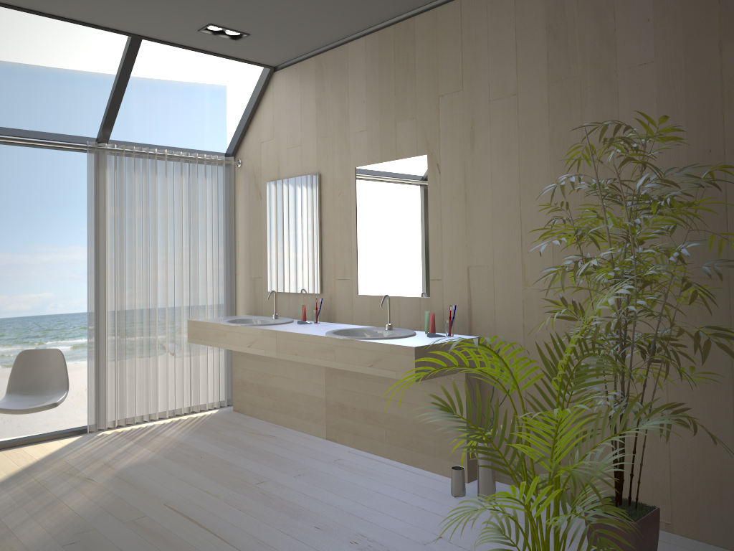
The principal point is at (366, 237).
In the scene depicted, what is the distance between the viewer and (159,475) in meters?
3.64

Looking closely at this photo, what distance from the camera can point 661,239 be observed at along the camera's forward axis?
9.24 feet

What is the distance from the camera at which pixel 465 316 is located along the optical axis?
11.9 feet

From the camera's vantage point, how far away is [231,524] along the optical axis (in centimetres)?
294

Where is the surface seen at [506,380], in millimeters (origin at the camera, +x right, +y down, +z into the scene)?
(420, 431, 1911)

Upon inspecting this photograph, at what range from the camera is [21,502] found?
10.7 ft

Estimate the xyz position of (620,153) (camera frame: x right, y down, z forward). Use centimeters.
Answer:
(118, -39, 296)

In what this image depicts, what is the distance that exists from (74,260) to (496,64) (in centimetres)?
1268

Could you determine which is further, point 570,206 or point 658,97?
point 570,206

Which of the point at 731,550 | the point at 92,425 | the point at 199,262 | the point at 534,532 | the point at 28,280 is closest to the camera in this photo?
the point at 534,532

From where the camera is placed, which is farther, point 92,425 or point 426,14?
point 92,425

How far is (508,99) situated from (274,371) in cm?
264

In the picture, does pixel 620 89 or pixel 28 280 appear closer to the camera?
pixel 620 89

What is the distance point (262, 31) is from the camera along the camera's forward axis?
4255mm

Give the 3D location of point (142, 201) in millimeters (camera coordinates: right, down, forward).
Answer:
(-1701, -268, 4803)

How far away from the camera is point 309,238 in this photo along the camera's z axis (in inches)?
183

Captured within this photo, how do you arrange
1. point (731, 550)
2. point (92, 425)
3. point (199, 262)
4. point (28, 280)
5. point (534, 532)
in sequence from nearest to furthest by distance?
point (534, 532) → point (731, 550) → point (92, 425) → point (199, 262) → point (28, 280)

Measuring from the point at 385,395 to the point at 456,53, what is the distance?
6.85 feet

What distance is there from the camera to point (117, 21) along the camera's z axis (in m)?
4.03

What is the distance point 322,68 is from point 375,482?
2.82m

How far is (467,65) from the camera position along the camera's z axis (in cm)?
363

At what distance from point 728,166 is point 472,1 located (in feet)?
6.28

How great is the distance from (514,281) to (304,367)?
5.87 feet
